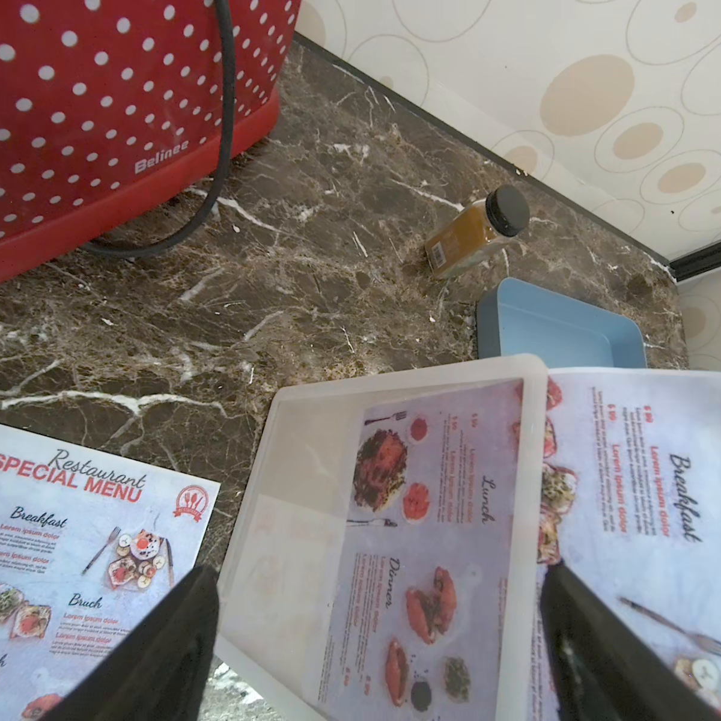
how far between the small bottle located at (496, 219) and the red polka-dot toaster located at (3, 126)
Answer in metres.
roughly 0.326 m
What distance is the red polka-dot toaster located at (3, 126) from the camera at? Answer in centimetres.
Roughly 17.3 cm.
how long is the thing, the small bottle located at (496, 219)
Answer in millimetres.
Approximately 109 mm.
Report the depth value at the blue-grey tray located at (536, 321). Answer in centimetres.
Depth: 50.3 cm.
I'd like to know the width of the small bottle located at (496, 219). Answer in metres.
Around 0.046 m, I'd say.
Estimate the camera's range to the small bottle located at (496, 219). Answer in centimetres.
The small bottle located at (496, 219) sits about 36.0 cm away.
